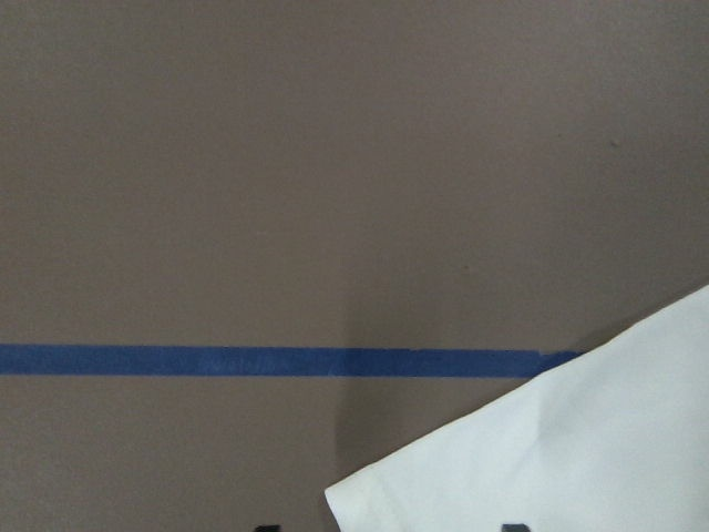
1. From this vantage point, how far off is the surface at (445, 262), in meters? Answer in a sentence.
The range from the camera to the surface at (445, 262) is 0.180 m.
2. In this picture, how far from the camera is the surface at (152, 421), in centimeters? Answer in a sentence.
The surface at (152, 421) sits 17.3 cm from the camera.
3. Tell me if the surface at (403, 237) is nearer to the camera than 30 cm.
Yes
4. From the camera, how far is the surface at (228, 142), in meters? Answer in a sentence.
The camera sees the surface at (228, 142) at a depth of 0.173 m.
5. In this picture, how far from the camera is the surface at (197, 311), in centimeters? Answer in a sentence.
Along the camera's viewing axis, the surface at (197, 311) is 17.3 cm out.
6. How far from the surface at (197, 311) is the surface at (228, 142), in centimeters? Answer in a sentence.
A straight line from the surface at (228, 142) to the surface at (197, 311) would be 5.8 cm long.
